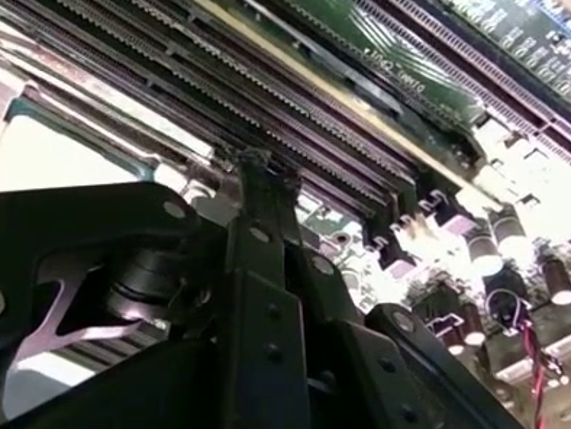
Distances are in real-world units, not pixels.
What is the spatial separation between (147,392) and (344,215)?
3.99 inches

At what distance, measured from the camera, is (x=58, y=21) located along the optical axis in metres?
0.131

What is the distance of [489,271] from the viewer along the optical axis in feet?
0.562

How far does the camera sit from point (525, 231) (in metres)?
0.172

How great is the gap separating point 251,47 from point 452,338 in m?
0.112

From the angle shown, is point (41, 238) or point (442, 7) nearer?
point (41, 238)

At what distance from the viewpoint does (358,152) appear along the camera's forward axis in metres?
0.155

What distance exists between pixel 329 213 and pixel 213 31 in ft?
0.211

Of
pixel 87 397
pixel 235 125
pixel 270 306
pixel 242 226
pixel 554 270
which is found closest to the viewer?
pixel 87 397

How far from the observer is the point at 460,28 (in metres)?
0.125

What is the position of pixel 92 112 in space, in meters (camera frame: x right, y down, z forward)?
(-0.050, -0.027, 0.146)

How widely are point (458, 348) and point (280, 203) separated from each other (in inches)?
3.39

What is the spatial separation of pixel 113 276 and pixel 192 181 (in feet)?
0.193

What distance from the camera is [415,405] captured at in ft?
0.283

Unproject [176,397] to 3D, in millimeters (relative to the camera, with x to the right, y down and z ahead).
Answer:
(-14, 24, 74)

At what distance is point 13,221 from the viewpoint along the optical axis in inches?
3.32

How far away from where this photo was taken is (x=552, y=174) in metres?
0.159

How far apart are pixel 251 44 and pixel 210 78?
14mm

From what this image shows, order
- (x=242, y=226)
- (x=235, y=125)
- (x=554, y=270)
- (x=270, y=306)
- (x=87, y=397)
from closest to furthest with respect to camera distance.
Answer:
1. (x=87, y=397)
2. (x=270, y=306)
3. (x=242, y=226)
4. (x=235, y=125)
5. (x=554, y=270)

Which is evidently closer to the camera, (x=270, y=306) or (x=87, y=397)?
(x=87, y=397)

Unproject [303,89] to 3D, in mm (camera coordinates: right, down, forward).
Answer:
(4, -30, 142)

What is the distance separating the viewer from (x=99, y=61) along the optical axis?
13.8 cm

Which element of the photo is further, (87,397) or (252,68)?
(252,68)
